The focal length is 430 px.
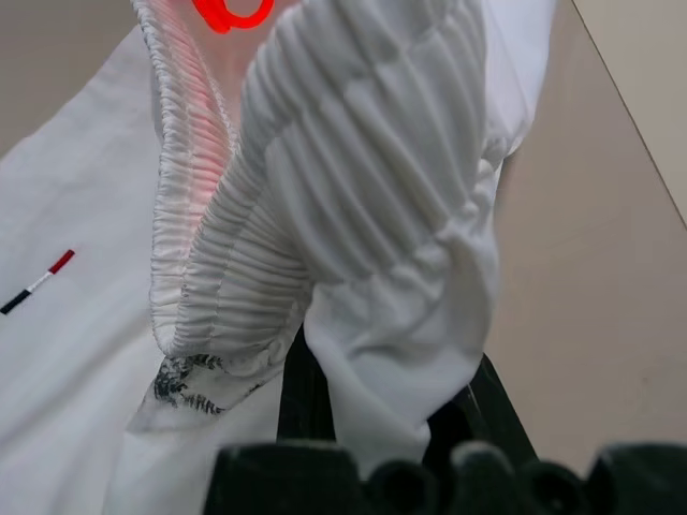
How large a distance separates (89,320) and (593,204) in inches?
10.58

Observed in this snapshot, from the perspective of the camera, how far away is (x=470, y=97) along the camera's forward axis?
0.083 meters

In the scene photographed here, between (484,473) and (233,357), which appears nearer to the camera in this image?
(484,473)

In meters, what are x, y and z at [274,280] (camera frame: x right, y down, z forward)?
(-0.014, 0.005, 0.089)

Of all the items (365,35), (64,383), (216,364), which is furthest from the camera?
(64,383)

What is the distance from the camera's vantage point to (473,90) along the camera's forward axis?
8.2cm

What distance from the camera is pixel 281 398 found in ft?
0.210

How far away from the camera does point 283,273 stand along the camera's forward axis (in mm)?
88

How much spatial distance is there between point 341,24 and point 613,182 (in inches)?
9.50

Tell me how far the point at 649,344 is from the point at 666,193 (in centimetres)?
10.0

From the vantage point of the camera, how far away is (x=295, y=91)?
0.276 ft

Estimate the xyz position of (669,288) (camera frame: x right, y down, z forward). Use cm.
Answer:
(18.6, 1.8, 24.0)

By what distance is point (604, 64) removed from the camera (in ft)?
0.932

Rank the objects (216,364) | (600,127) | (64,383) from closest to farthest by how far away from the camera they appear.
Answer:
(216,364), (64,383), (600,127)

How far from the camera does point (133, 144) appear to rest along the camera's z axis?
7.99 inches

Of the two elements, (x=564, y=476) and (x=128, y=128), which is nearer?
(x=564, y=476)

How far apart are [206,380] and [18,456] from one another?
11.1 centimetres

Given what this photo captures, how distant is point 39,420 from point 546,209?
26.2 cm

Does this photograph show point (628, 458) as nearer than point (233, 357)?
Yes

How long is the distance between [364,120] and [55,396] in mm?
168

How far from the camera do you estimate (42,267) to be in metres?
0.178

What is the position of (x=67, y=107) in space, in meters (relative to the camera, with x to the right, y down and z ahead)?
(-0.134, -0.073, 0.204)

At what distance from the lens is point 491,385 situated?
6.4 centimetres
